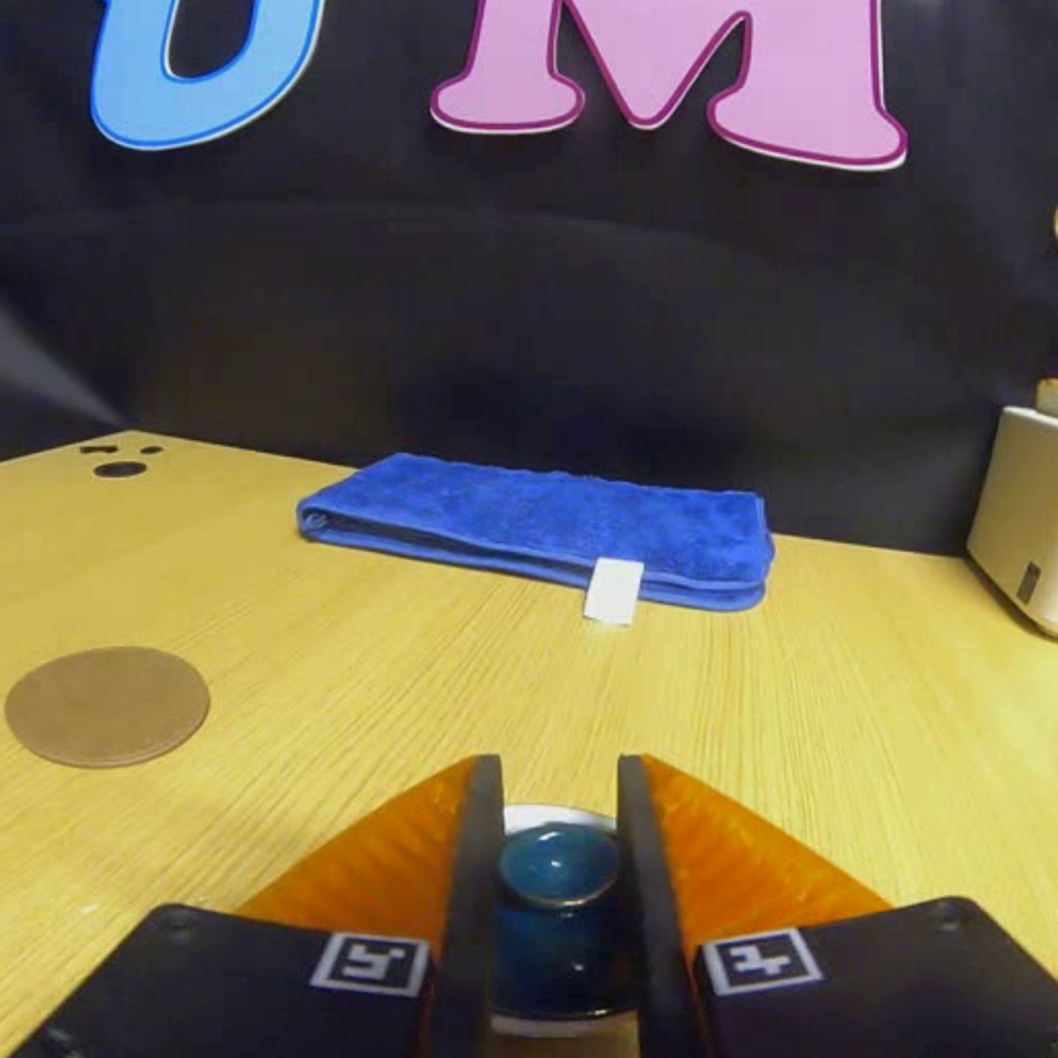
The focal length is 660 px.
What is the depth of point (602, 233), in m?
0.496
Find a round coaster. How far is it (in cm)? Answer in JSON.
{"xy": [108, 707], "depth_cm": 22.7}
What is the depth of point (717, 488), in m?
0.593
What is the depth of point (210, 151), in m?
0.490
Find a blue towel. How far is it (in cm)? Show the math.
Pixel: (437, 511)
Endpoints: (301, 503), (770, 555)
Size in the image = sqrt((770 - 301)^2 + (555 - 503)^2) = 472 px
True size ≈ 36.2 cm
Distance from the camera = focal length * true size / size in the image = 660 * 36.2 / 472 = 50.6 cm
